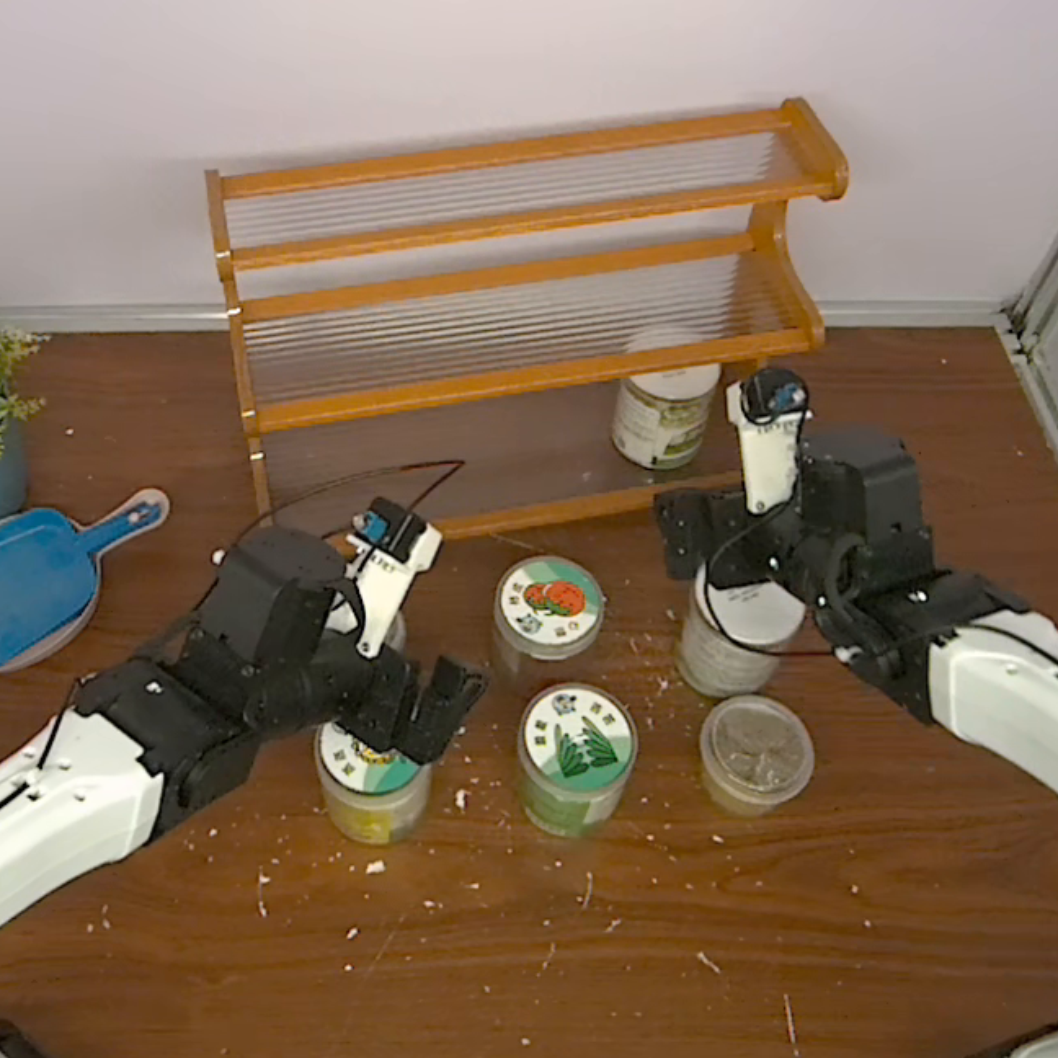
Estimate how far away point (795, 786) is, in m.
0.853
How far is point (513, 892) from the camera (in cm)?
86.1
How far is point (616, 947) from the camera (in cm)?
83.9
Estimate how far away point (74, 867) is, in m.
0.549
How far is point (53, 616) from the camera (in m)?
0.999
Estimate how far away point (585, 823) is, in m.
0.869
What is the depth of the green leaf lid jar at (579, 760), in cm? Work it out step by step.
Actual size ≈ 11.2 cm
Endpoints: (579, 683), (579, 838)
Size in the image = 838 − 683 = 155 px
Focal length ≈ 1180 px
Depth = focal length × actual size / size in the image = 1180 × 11.2 / 155 = 85.3 cm
